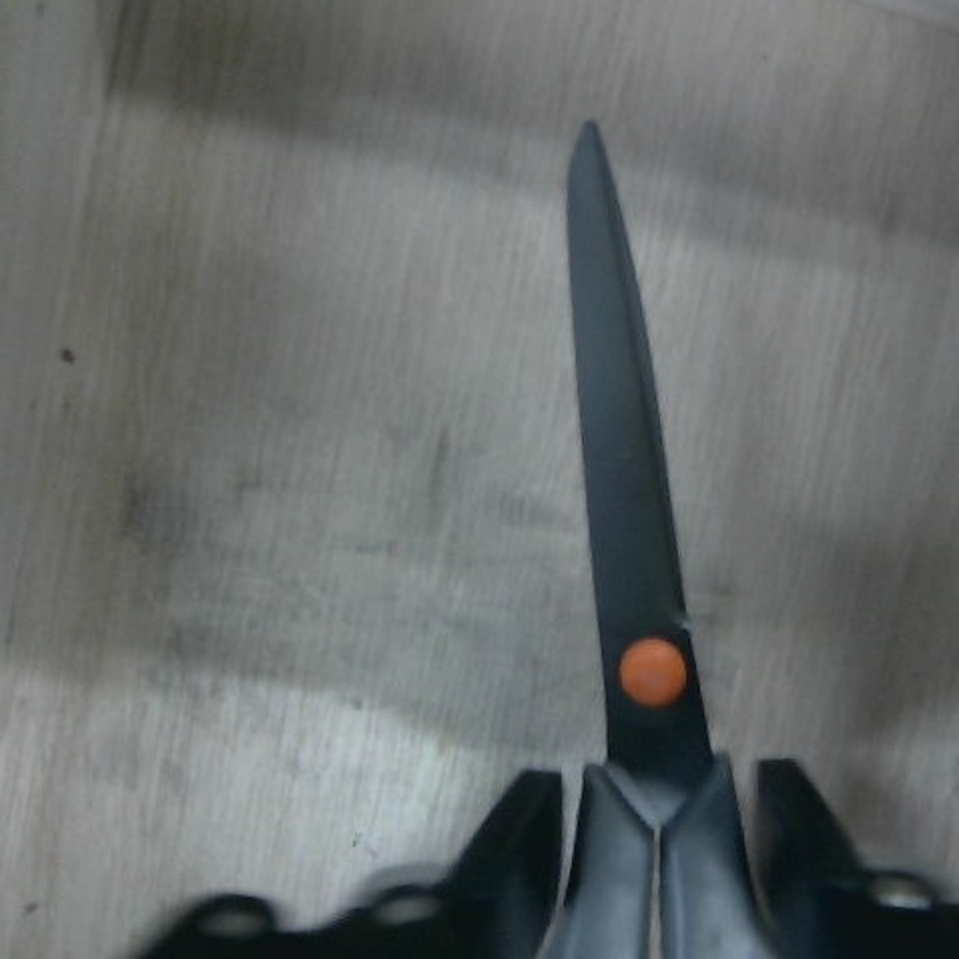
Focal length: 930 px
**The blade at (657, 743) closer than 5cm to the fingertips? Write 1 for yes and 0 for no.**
1

